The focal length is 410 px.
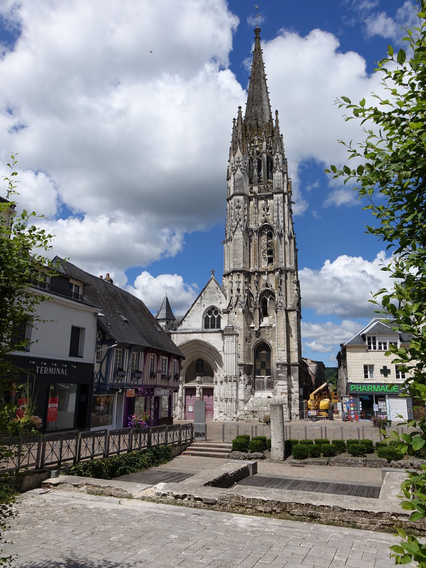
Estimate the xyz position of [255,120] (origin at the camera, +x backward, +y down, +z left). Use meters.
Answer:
(-41.44, -16.50, -4.32)

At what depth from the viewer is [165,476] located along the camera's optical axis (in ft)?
38.0

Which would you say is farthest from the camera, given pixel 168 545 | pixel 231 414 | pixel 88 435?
pixel 231 414

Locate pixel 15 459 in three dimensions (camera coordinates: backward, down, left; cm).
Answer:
(-910, 389, 437)

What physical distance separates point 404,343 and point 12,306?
32.1 meters

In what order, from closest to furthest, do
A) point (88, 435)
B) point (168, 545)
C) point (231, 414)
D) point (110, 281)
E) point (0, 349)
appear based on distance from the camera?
point (0, 349) → point (168, 545) → point (88, 435) → point (110, 281) → point (231, 414)

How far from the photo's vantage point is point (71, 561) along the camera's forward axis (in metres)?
5.07

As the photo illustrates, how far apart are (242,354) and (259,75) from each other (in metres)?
30.2

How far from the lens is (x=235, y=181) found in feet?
121

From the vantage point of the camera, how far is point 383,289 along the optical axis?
122 inches

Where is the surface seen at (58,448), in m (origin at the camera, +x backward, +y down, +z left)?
(-9.97, 4.00, 3.75)

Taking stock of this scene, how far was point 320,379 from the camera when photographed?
211 feet

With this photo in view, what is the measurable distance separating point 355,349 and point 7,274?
1274 inches

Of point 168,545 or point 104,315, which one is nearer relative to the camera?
point 168,545

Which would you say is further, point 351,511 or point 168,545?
point 351,511

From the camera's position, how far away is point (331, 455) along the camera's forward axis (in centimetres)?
1582

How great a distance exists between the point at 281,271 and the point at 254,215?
6221mm

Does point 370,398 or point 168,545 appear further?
point 370,398

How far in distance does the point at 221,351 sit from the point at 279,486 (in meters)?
22.3

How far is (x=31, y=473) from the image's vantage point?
838 cm

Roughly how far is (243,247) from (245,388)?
38.3 feet

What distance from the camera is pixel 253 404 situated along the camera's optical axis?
31453 millimetres

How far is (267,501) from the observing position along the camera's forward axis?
7.46m
